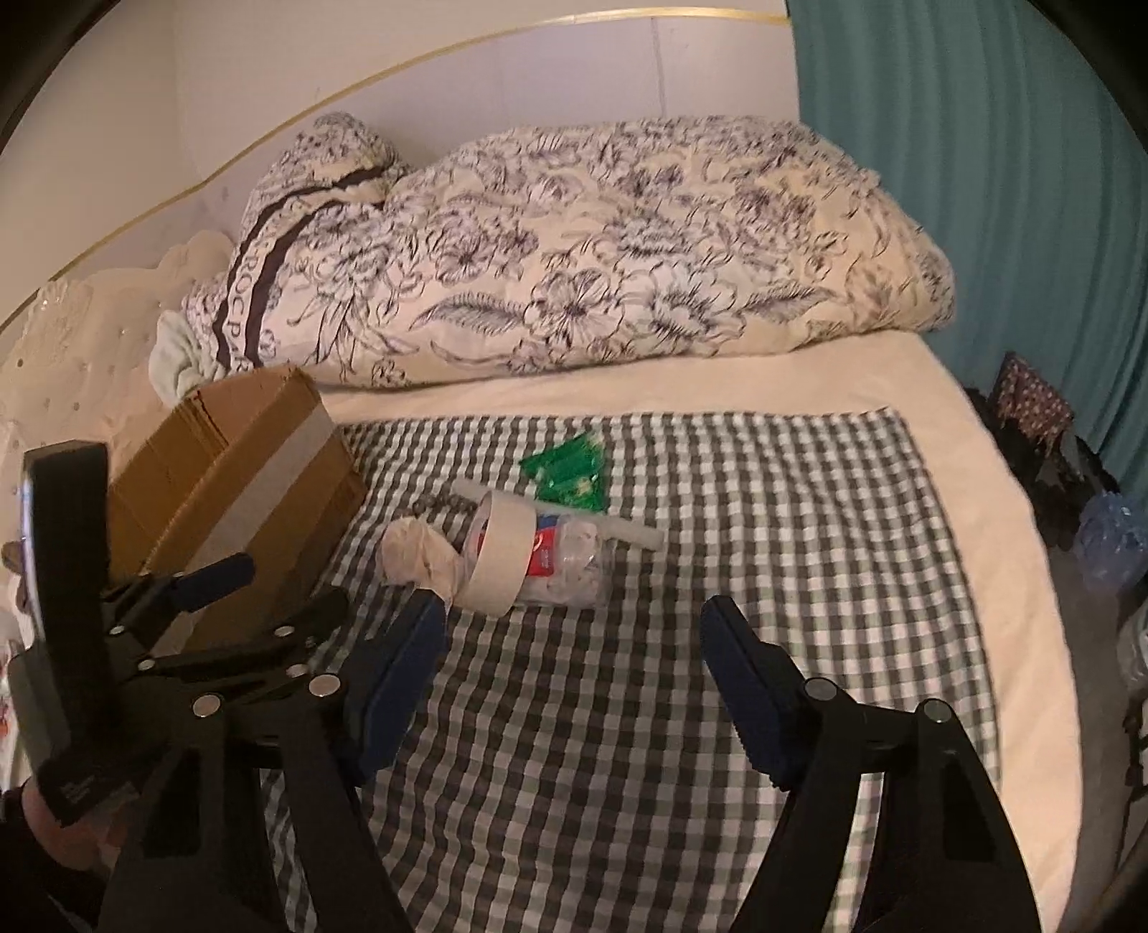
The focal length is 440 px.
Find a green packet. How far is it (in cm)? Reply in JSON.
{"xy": [567, 471], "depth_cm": 34.2}
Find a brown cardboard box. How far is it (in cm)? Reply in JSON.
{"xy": [249, 468], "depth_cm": 25.7}
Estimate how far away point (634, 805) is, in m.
0.19
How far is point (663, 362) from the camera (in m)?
0.48
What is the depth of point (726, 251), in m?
0.42
